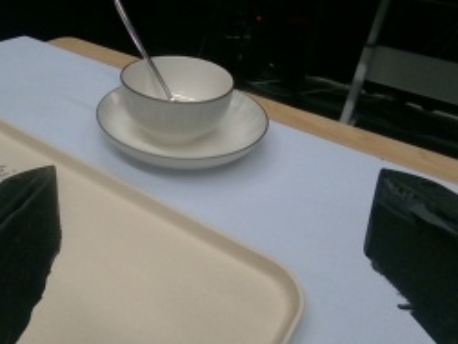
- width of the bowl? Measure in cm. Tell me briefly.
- Close to 9.8 centimeters.
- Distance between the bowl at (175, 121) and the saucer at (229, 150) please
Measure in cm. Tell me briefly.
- Estimated: 7.2 centimeters.
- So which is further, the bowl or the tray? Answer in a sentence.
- The bowl is deeper.
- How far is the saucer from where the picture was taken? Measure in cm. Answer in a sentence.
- It's 40.2 centimeters away.
